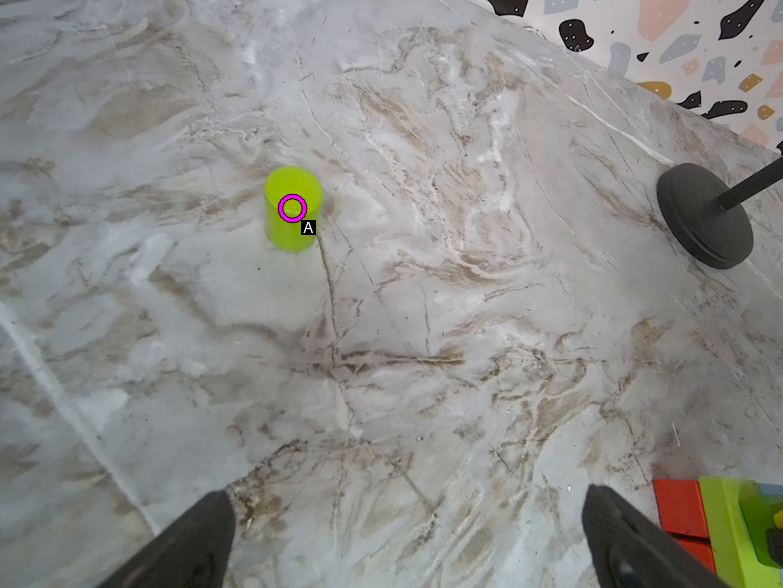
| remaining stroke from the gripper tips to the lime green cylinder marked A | 0.13 metres |
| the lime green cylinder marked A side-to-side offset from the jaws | left 0.06 metres |
